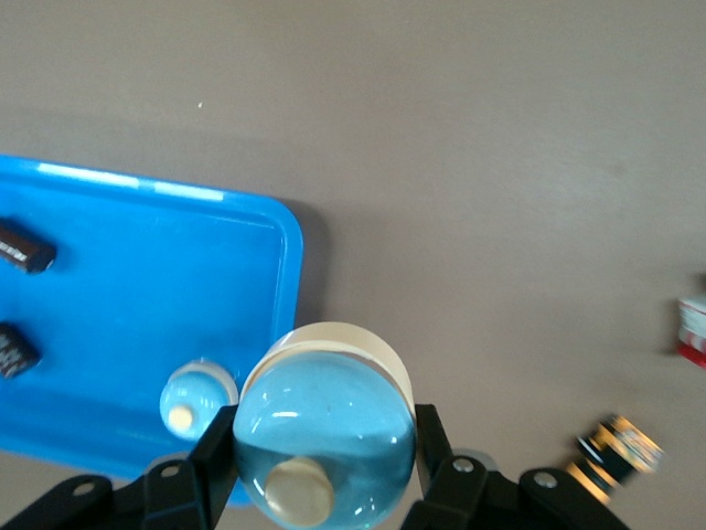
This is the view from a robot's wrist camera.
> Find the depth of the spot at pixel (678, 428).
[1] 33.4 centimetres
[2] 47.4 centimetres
[1] 33.4 centimetres
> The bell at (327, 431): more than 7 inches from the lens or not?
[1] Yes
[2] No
[2] No
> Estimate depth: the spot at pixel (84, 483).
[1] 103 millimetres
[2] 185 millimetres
[1] 103 millimetres
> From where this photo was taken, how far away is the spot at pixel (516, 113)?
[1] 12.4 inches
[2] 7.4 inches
[1] 12.4 inches
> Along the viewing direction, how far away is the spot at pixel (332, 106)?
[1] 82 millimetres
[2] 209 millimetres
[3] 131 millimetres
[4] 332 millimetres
[4] 332 millimetres
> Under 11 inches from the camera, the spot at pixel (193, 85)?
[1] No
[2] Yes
[1] No
